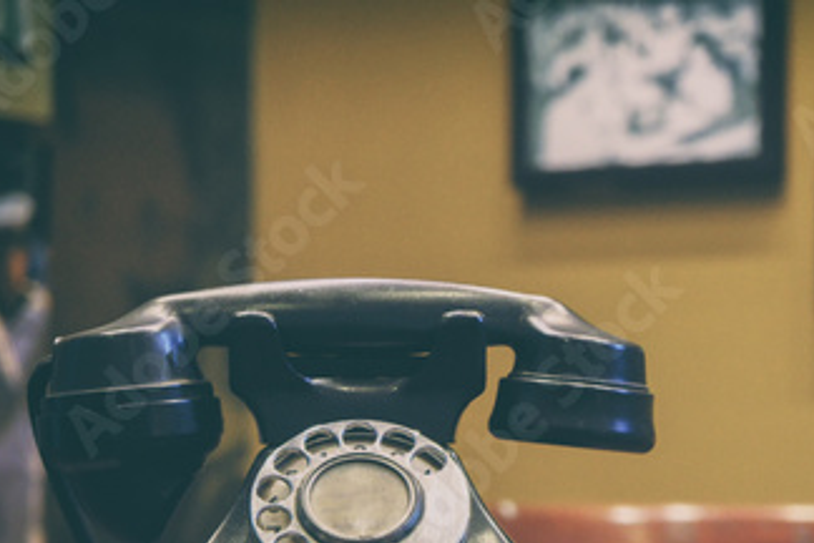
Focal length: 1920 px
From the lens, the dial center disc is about 71.0 centimetres away.
